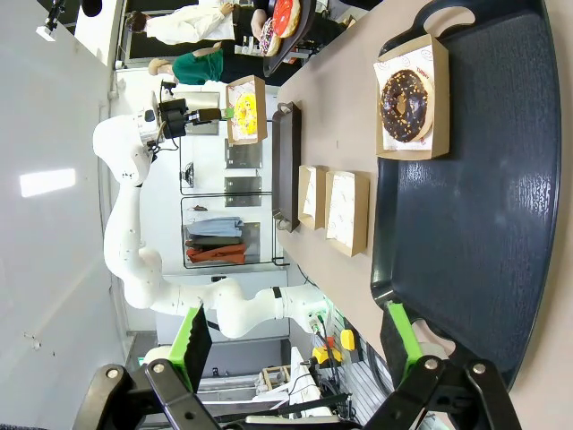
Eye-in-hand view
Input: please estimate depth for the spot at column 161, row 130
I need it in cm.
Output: Approximately 67.2 centimetres
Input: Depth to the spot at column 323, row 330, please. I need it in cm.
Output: Approximately 108.5 centimetres
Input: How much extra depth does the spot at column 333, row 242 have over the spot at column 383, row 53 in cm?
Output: Approximately 23.0 centimetres
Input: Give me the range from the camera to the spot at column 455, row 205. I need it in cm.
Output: Approximately 33.1 centimetres
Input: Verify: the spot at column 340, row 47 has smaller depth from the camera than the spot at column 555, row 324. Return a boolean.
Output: False
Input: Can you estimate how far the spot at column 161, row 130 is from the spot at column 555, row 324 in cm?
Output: Approximately 75.9 centimetres
